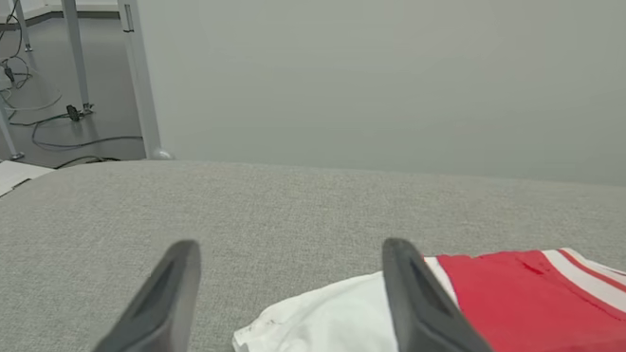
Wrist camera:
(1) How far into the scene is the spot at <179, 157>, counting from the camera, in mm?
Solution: 720
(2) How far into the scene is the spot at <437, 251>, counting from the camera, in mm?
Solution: 307
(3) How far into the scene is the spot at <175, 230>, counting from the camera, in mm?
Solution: 326
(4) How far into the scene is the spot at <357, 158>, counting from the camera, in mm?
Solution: 675
